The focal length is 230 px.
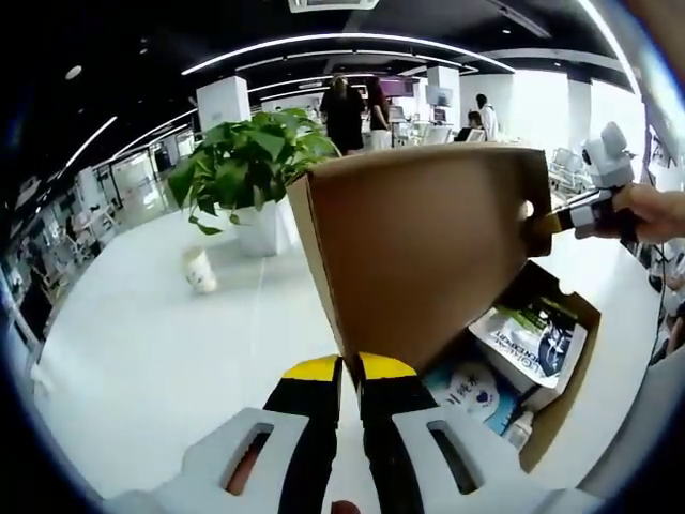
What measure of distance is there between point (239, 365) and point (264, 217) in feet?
0.89

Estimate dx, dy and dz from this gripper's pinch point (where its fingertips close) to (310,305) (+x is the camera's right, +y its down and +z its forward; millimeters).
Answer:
(-61, 30, 228)

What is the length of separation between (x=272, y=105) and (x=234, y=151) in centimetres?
642.4

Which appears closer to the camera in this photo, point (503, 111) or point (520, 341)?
point (520, 341)

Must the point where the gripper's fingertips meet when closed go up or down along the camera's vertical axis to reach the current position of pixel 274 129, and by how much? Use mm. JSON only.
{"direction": "up", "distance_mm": 242}

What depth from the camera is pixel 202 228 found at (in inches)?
17.18

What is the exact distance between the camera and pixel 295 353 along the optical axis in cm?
28.1

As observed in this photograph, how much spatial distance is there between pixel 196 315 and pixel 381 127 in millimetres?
2892

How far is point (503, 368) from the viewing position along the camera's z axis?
0.18 meters

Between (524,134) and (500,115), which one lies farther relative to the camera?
(500,115)

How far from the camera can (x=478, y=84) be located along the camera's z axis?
4.05 meters

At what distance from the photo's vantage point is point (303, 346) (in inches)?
11.42

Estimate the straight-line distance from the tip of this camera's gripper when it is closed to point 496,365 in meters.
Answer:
0.20

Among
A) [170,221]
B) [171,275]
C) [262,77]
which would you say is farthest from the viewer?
[262,77]

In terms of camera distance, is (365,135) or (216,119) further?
(216,119)

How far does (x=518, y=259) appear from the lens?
24.2 cm

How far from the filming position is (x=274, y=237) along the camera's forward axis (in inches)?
17.80

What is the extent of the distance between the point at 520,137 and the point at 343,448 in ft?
19.70

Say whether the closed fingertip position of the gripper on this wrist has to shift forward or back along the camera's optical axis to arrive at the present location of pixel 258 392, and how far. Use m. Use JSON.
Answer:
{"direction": "forward", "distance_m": 0.107}

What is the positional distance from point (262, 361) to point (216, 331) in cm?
11.1

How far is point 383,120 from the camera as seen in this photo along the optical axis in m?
2.46

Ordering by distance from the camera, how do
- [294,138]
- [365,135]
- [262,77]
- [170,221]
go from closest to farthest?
[294,138]
[170,221]
[365,135]
[262,77]

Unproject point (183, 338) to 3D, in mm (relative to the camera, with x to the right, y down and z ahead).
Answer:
(-292, 145, 295)

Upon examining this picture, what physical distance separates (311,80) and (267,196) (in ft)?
21.41

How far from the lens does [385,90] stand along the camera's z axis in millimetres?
2625

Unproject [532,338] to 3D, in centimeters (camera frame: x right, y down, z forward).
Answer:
(19.7, 9.1, 17.4)

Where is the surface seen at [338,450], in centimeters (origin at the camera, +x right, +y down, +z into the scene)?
(-1.3, 20.5, 17.2)
